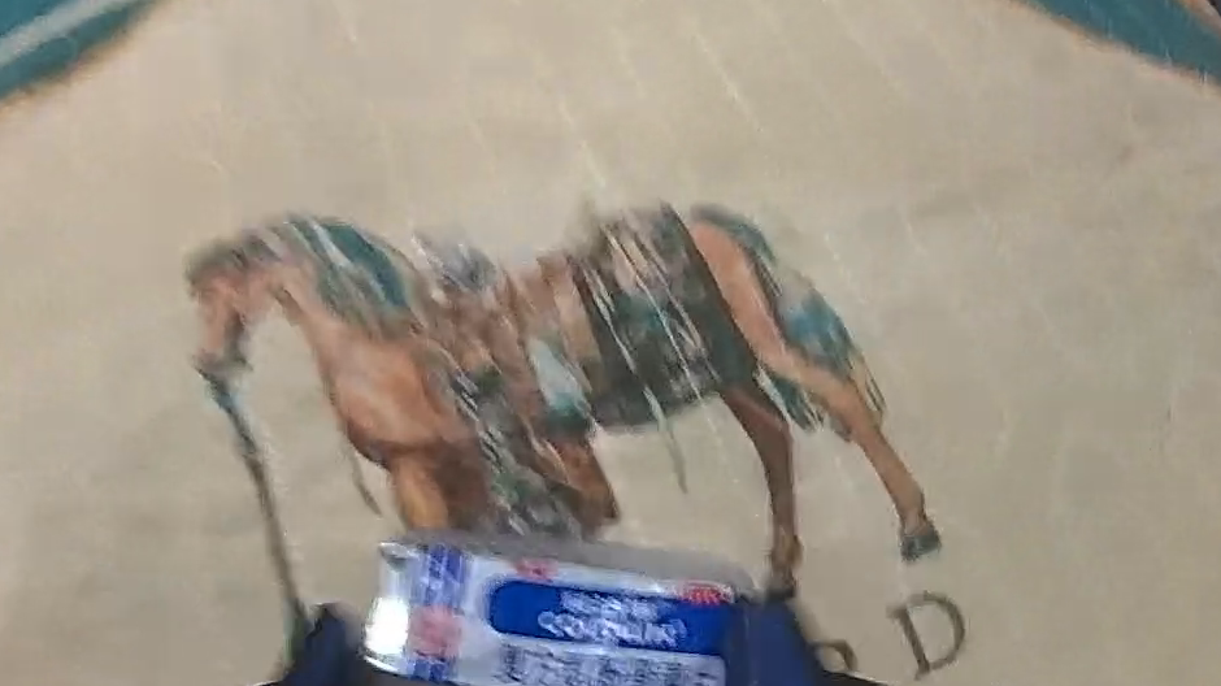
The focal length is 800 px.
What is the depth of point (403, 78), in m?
0.163
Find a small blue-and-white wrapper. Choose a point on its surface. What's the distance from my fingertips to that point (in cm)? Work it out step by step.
Where the fingertips would meet: at (553, 625), depth ≈ 13.1 cm
Small blue-and-white wrapper: at (600, 639), depth ≈ 11.3 cm
Ahead = object depth − fingertip depth = 11.3 − 13.1 = -1.8 cm
Right of the fingertips ≈ 0.7 cm
Down from the fingertips ≈ -0.2 cm
Distance = √(ahead² + right² + down²) = √((-1.8)² + 0.7² + (-0.2)²) = 1.9 cm
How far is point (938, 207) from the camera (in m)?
0.146
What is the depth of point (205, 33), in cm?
17.0
